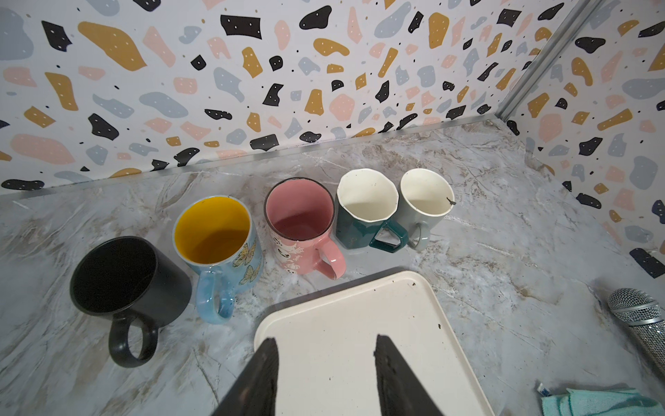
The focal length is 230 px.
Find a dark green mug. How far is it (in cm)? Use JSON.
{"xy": [368, 197], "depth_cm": 35.4}
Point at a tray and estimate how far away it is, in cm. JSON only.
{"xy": [324, 331], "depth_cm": 32.7}
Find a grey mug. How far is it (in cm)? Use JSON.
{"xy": [426, 191], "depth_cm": 37.5}
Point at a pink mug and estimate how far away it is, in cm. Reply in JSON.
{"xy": [299, 208], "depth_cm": 34.5}
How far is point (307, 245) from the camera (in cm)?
27.5
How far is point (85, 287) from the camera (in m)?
0.247
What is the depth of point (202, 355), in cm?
30.1
